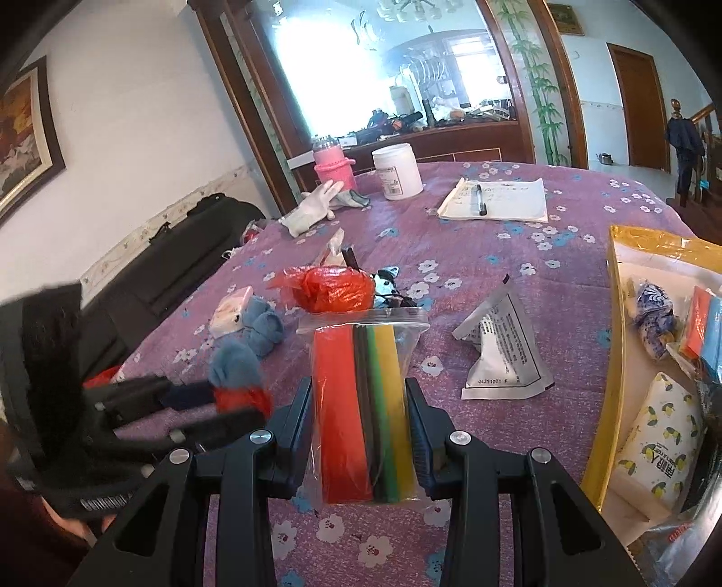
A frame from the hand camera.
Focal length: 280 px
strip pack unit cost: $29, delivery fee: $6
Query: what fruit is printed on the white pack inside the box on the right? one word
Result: Lemons
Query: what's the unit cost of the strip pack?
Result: The strip pack costs $29 per unit.
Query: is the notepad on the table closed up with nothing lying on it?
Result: No, a pen is on it.
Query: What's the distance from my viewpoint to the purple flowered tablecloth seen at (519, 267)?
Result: Depth: 9.8 inches.
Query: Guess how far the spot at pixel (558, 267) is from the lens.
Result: Roughly 8.9 inches.
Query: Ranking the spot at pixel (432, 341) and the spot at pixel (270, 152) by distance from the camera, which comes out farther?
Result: The spot at pixel (270, 152) is the farther one.
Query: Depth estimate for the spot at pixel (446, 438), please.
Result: Somewhere near 3.1 inches.
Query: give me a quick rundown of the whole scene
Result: A gripper is holding a clear bag of coloured strips over a cluttered table, with a second black gripper off to the left. The table has small packets, bundles, a white tub and a notepad on it, plus an open box of items on the right. Behind it there's a large mirror, a framed picture on the left wall and a wooden door.
